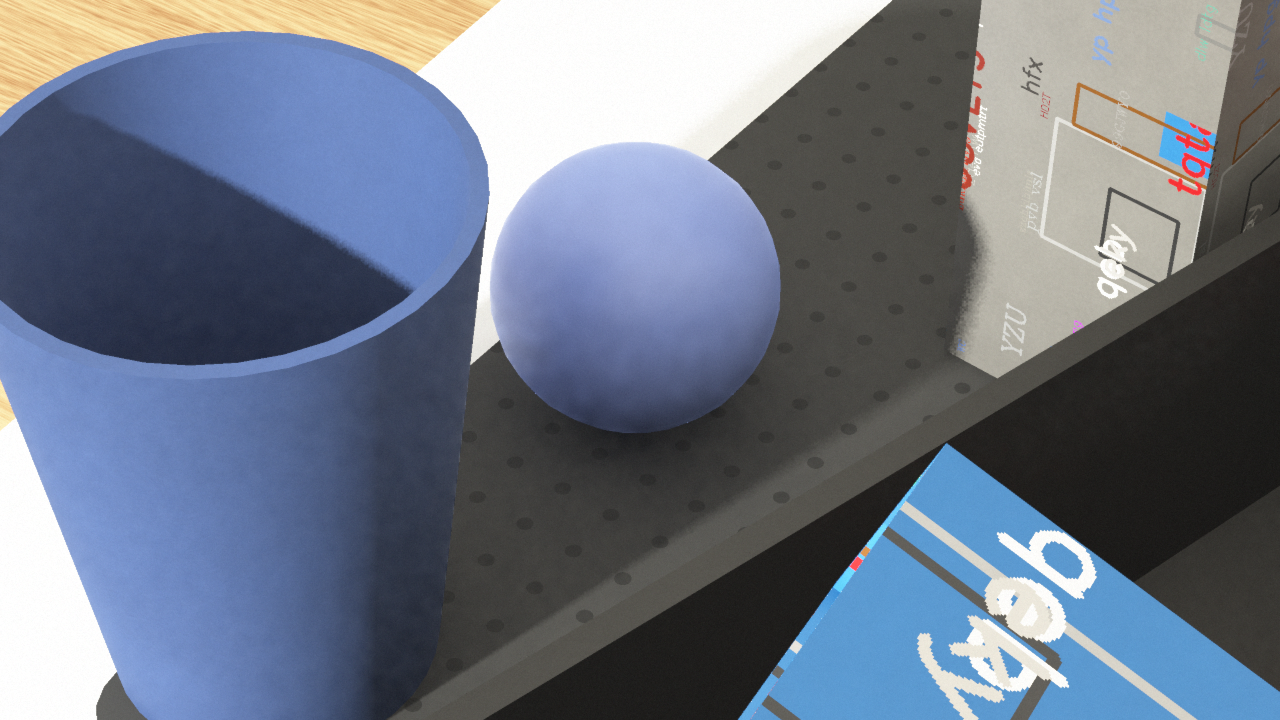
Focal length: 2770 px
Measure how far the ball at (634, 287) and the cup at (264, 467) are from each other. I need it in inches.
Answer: roughly 4.2 in
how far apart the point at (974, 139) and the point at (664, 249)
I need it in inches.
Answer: roughly 2.6 in
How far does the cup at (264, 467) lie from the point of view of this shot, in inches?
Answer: roughly 16.8 in
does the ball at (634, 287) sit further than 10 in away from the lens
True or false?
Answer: true
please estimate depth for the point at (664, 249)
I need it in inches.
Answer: roughly 20.2 in
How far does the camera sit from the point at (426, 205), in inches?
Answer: roughly 18.5 in
